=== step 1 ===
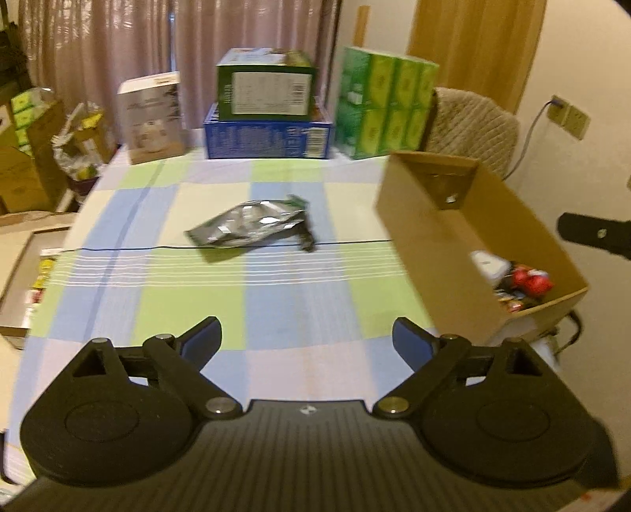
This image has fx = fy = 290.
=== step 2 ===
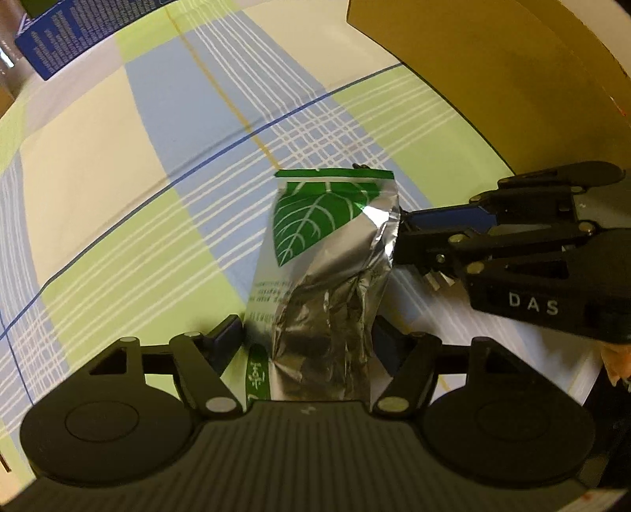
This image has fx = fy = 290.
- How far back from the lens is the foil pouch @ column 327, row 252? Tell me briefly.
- Approximately 13.0 cm.
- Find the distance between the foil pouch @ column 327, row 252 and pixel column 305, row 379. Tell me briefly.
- 5.6 cm or so.
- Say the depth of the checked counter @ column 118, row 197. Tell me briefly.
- Roughly 18.3 cm from the viewpoint.
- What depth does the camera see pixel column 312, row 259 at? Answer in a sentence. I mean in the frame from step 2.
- I'd estimate 13.0 cm.
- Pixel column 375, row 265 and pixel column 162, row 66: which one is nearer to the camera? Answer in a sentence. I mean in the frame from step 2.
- It's pixel column 375, row 265.
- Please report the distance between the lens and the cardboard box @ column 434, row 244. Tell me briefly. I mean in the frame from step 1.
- About 35.8 cm.
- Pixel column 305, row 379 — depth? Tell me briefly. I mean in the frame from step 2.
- Somewhere near 11.7 cm.
